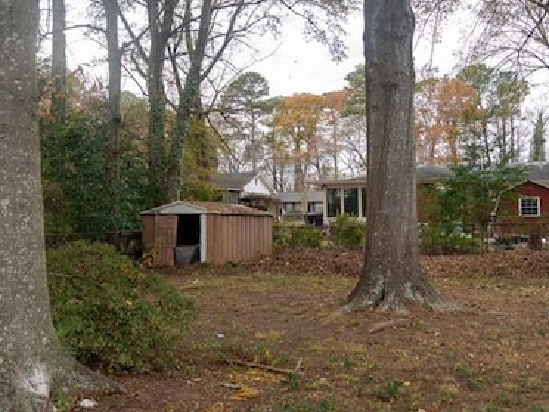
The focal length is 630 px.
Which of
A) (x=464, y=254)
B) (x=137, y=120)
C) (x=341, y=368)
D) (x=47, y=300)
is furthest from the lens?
(x=137, y=120)

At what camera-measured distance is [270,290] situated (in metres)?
10.4

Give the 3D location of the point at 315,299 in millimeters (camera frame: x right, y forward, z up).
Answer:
(566, 9031, -1317)

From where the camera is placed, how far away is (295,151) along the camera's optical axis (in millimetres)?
45099

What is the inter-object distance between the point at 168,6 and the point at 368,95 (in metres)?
10.4

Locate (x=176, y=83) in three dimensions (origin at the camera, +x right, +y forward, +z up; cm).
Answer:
(-363, 2299, 453)

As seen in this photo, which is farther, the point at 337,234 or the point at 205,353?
the point at 337,234

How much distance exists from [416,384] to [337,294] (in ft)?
16.0

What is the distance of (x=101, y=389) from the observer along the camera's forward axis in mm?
3981

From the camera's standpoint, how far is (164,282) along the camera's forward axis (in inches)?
192

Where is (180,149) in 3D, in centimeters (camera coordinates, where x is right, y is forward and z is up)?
(-255, 1689, 152)

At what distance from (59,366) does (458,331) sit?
4.09 metres

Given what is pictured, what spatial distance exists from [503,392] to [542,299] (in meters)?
4.96

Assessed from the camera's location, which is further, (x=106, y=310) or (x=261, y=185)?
(x=261, y=185)

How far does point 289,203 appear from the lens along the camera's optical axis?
4706 cm

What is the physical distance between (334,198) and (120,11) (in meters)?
16.8

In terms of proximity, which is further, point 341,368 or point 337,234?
point 337,234

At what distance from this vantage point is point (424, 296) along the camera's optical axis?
7.55m

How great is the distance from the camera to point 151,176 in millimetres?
16387

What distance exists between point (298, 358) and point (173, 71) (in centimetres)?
1907

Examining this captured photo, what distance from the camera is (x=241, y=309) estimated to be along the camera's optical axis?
820 centimetres

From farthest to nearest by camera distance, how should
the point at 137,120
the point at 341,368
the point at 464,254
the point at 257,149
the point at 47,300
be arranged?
1. the point at 257,149
2. the point at 137,120
3. the point at 464,254
4. the point at 341,368
5. the point at 47,300

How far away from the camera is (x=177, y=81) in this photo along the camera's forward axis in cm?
2267
